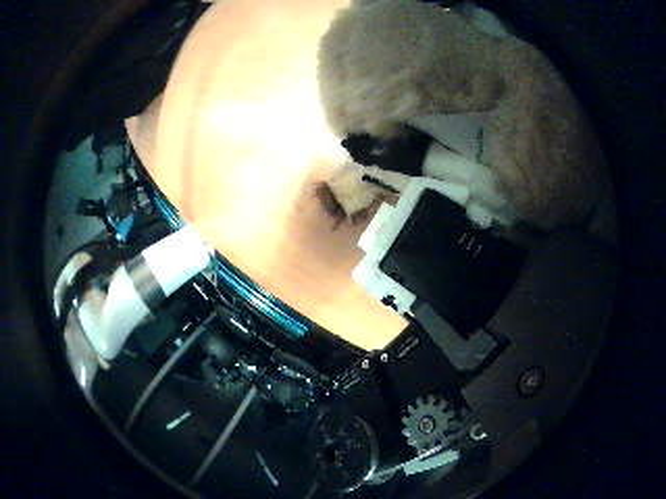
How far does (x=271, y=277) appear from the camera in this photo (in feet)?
0.598

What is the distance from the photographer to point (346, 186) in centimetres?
9.9

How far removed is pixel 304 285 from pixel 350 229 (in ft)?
0.289

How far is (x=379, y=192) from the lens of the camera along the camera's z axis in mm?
98

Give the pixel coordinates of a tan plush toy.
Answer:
(433, 88)

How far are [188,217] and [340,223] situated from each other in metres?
0.247

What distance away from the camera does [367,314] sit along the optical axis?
16.1 centimetres

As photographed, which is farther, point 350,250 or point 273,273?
point 273,273

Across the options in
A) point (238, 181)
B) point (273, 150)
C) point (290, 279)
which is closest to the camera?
point (273, 150)

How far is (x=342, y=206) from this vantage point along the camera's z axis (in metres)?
0.113

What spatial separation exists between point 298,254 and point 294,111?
12.2cm

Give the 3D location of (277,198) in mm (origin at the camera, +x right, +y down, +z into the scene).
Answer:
(-45, -40, 126)

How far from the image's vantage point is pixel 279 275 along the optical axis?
0.573 ft

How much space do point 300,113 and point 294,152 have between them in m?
0.030

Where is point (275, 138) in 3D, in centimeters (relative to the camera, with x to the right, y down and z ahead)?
(-4.2, -8.2, 10.1)

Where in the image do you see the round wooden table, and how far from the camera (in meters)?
(240, 156), 0.117 meters

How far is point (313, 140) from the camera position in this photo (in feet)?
0.311

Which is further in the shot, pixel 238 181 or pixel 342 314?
pixel 342 314

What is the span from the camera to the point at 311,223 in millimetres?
128
